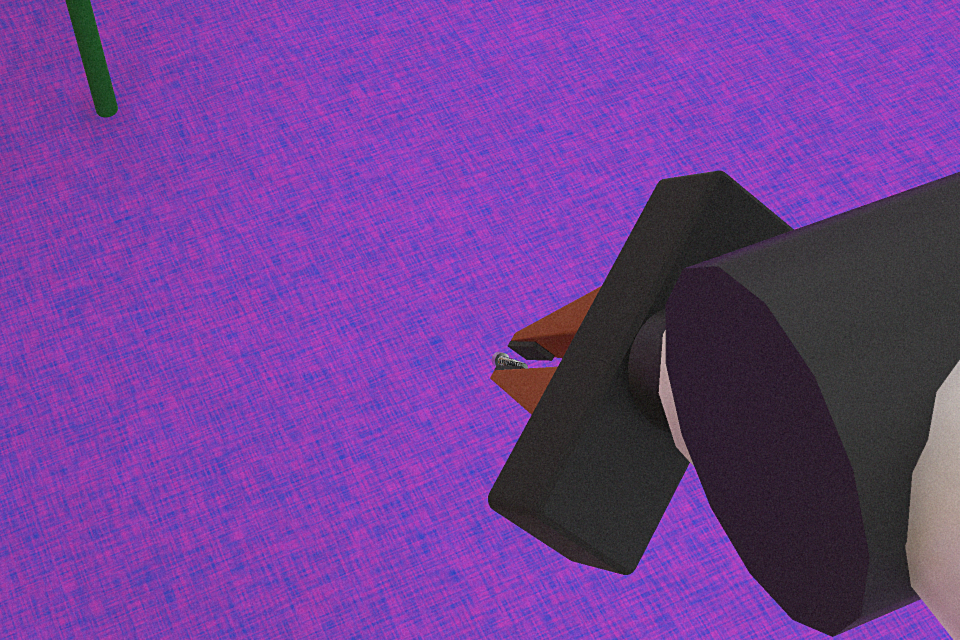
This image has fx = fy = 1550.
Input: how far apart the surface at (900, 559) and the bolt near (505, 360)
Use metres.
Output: My estimate is 0.263 m.
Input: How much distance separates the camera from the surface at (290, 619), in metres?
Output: Close to 1.554 m.
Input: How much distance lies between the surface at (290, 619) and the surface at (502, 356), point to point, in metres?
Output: 1.021 m or so.
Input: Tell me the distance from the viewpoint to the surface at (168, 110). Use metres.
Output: 1.971 m.
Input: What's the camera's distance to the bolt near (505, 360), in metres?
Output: It's roughly 0.590 m from the lens.
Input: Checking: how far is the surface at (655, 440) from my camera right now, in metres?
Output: That's 0.486 m.
